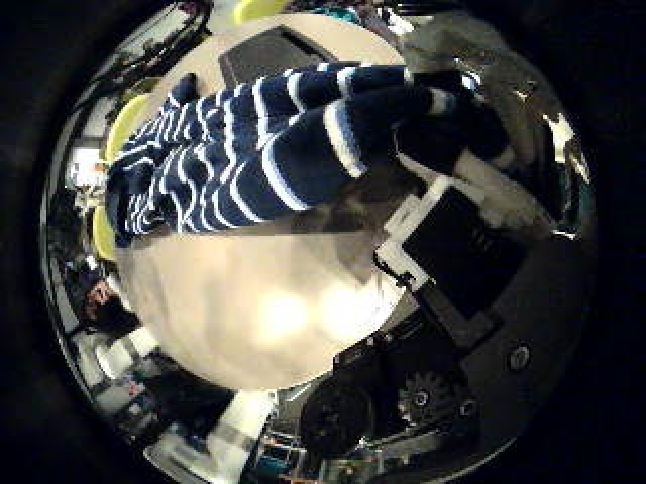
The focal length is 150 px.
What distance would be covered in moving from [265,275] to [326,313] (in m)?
0.07

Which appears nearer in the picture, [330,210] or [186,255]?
[330,210]

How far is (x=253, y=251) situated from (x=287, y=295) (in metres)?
0.06

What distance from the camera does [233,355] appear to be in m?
0.17

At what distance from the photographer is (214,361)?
0.18m

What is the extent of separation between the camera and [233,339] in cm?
16.5

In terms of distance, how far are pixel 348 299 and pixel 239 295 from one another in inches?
4.67

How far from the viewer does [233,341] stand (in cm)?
16.6

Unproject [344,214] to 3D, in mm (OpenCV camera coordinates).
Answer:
(22, -20, 127)

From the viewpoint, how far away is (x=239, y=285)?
15.2 centimetres

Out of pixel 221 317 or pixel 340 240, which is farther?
pixel 221 317

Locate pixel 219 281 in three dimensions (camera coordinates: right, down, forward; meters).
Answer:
(-0.116, 0.051, 0.156)

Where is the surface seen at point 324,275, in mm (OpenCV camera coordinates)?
(6, 34, 137)

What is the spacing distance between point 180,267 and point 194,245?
53mm

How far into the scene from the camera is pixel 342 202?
0.415ft

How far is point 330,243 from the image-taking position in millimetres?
133

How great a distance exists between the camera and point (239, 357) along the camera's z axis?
0.17 meters

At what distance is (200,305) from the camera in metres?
0.17

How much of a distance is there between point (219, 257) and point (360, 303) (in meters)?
0.16

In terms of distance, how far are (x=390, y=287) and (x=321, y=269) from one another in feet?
0.22
